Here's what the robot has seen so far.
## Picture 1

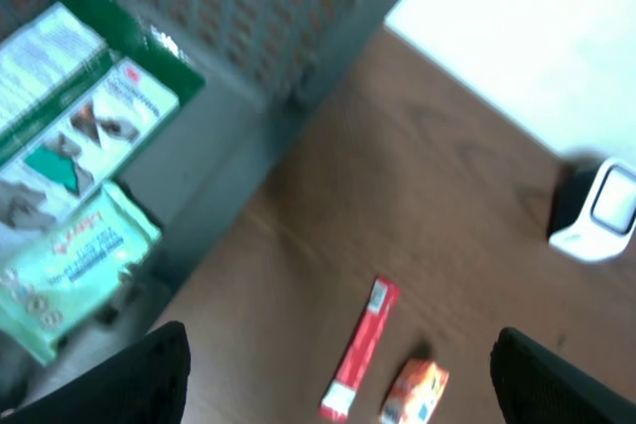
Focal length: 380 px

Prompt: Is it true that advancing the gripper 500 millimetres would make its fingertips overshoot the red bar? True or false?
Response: True

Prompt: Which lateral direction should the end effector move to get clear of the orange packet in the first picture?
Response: Left

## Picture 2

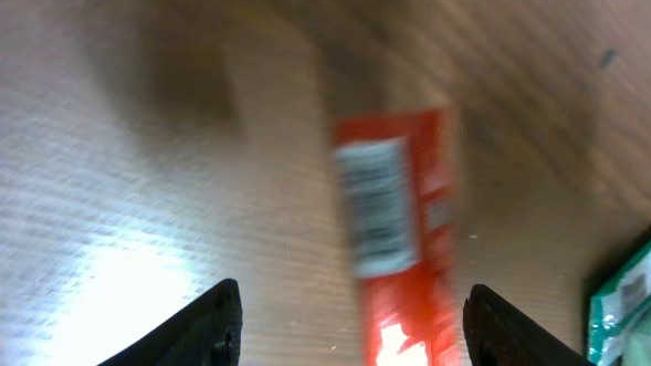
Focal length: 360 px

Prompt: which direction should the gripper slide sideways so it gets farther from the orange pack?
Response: Left

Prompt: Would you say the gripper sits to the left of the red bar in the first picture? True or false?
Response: True

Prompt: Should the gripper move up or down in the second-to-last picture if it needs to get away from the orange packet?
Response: Up

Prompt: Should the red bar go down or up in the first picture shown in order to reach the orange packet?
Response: Down

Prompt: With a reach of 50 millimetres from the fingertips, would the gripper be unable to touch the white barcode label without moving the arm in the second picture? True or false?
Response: True

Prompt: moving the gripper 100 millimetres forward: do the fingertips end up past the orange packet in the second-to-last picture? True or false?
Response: False

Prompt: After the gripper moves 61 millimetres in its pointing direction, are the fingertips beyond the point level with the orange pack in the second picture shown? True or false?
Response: False

